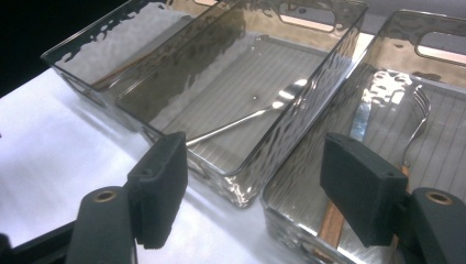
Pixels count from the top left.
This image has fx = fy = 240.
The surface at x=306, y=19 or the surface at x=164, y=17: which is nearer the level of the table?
The surface at x=164, y=17.
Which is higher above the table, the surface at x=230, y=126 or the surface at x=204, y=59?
The surface at x=204, y=59.
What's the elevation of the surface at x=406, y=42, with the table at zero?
Approximately 1.7 inches.
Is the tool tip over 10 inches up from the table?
Nope.
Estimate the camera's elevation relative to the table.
Approximately 9.0 inches.
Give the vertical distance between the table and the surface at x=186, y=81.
Approximately 1.3 inches.
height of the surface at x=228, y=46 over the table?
Approximately 0.8 inches.
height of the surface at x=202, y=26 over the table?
Approximately 2.6 inches.
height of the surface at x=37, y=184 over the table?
Approximately 0.0 inches.
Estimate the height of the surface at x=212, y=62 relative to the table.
Approximately 0.9 inches.
